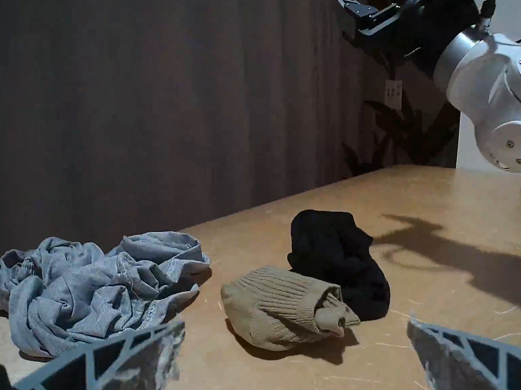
[request] I'm curious, is the olive-tan knit at (277, 308) wider than 3 centimeters?
a: No
b: Yes
[reply] b
[request] Horizontal position check: is the olive-tan knit at (277, 308) right or left of the grey garment at (64, 294) in the image?
a: right
b: left
[reply] a
[request] In comparison with the black garment at (331, 248), is the grey garment at (64, 294) positioned left or right in the photo?
a: right
b: left
[reply] b
[request] To get the olive-tan knit at (277, 308) onto the black garment at (331, 248), is the required image direction down or up?
a: up
b: down
[reply] a
